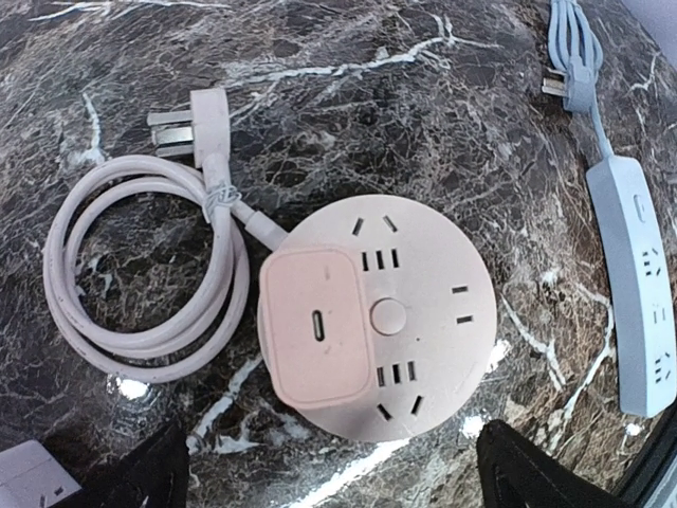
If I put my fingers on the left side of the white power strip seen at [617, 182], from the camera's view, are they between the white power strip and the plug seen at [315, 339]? Yes
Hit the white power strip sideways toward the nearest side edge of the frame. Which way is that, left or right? Right
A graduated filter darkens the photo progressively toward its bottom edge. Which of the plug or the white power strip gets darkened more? The plug
